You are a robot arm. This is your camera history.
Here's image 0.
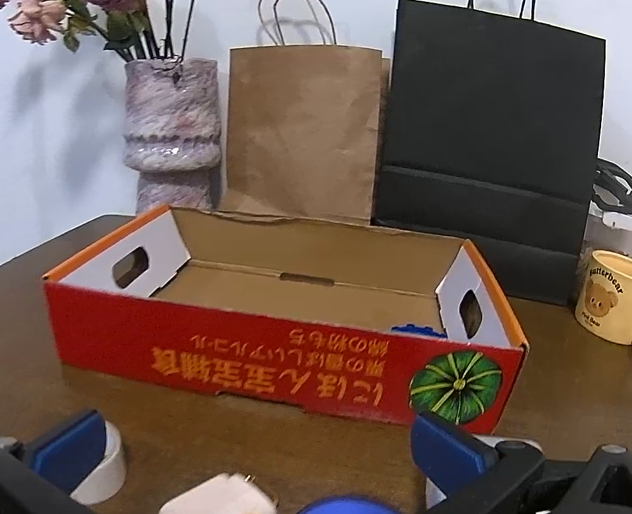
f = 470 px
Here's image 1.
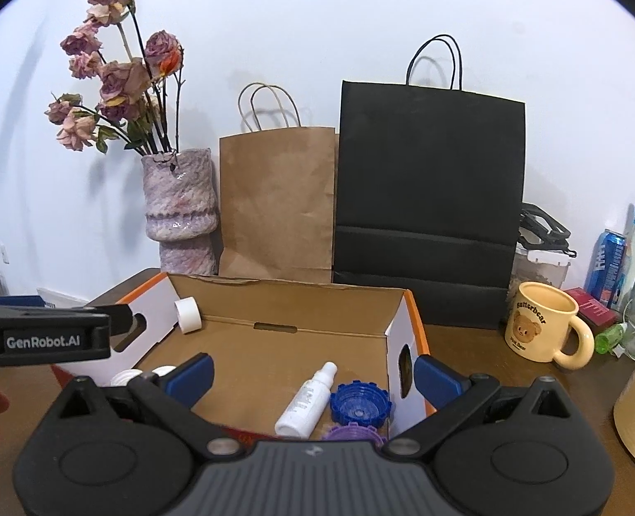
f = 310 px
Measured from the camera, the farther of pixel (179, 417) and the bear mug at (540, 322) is the bear mug at (540, 322).
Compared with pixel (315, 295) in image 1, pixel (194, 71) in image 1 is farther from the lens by 4 inches.
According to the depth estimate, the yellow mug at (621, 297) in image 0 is 17 inches from the camera.
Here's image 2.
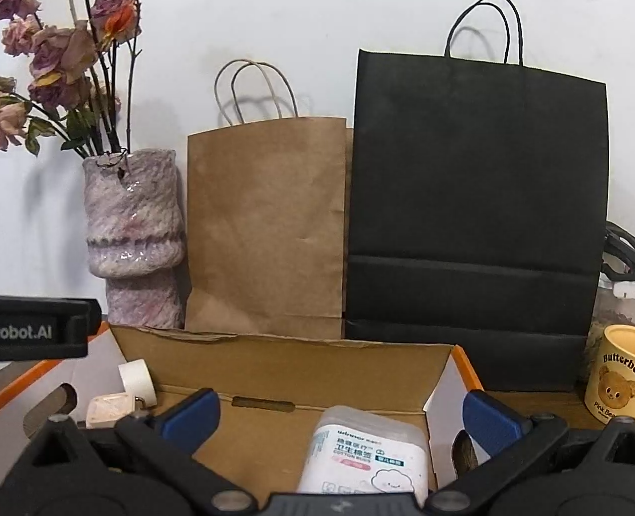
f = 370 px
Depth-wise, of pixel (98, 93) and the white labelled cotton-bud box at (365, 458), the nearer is the white labelled cotton-bud box at (365, 458).
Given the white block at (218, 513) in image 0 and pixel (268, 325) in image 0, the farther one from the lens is pixel (268, 325) in image 0.
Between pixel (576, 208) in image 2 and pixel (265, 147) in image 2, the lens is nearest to pixel (576, 208) in image 2.
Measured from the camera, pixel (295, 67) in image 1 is 18 inches away.
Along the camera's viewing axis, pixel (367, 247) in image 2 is 13 inches out.
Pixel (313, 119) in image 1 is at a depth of 19 inches.
